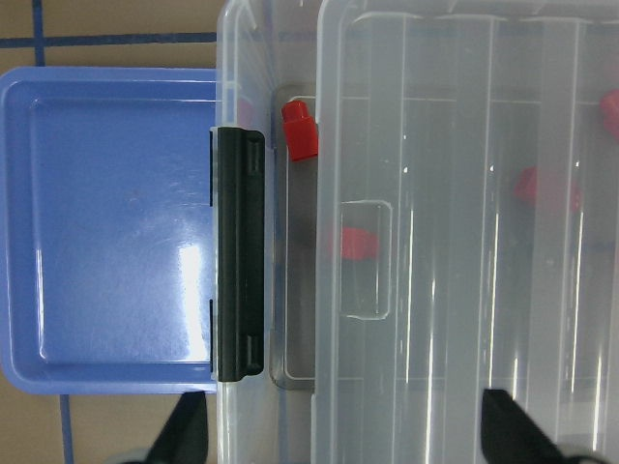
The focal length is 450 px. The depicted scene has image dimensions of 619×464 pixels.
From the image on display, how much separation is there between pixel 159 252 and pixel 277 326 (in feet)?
0.49

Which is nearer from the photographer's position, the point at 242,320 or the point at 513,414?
the point at 513,414

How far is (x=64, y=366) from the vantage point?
48.0 cm

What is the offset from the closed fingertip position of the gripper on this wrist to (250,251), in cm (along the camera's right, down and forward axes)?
(-5.6, -4.4, 15.3)

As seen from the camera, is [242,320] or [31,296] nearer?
[242,320]

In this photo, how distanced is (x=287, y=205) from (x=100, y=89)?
0.22 meters

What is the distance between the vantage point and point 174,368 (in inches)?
19.02

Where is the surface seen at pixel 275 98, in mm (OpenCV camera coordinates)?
(-40, -140, 470)

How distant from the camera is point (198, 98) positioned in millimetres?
464

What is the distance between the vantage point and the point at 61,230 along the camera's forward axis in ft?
1.55

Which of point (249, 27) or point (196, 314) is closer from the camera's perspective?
point (249, 27)

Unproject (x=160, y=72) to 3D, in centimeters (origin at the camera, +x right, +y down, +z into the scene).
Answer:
(-15.3, -15.9, 44.5)

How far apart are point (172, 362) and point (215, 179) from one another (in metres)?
0.26

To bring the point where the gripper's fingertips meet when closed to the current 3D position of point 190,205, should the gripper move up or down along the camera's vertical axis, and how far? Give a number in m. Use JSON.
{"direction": "up", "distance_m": 0.086}

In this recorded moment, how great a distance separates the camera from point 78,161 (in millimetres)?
469

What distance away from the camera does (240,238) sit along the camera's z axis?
1.015ft

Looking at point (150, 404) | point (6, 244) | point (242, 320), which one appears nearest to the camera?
point (242, 320)

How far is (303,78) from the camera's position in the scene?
46.9 cm

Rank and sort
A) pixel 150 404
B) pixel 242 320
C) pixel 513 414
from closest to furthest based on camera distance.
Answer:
pixel 513 414 < pixel 242 320 < pixel 150 404

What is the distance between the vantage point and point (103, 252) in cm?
47.7

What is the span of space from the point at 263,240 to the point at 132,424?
31.6 centimetres

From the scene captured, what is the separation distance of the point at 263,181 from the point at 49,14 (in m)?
0.34

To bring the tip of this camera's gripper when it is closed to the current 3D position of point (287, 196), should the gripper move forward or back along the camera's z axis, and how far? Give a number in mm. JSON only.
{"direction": "forward", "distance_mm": 316}

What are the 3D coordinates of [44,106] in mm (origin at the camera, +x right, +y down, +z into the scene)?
(-280, -130, 463)

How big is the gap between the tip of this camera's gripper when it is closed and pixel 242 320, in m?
0.17

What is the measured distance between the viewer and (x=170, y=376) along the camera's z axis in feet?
1.56

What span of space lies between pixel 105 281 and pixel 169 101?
204 millimetres
